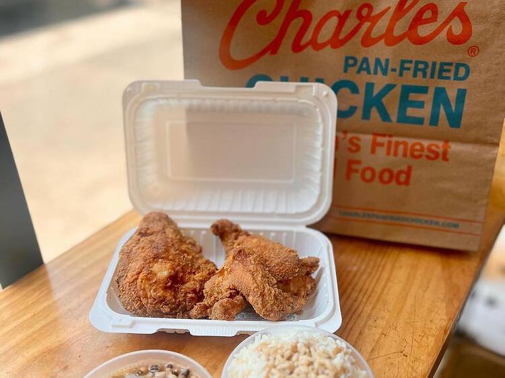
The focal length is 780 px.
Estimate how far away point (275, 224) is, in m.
0.799
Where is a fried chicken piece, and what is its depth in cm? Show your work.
Location: (256, 278)
Opposite edges: (206, 283), (316, 268)
Span in the image = √((316 - 206)² + (283 - 268)²) = 111 px
Physical span ≈ 10.0 cm
Depth = focal length · physical span / span in the image = 780 · 10.0 / 111 = 70.3 cm
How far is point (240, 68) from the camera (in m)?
0.781
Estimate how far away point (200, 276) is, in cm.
70.8
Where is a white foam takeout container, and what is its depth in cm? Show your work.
Location: (231, 183)
Opposite edges: (205, 334), (247, 88)
Span in the image = √((247 - 205)² + (334 - 88)²) = 250 px
Physical span ≈ 25.8 cm
Depth = focal length · physical span / span in the image = 780 · 25.8 / 250 = 80.5 cm
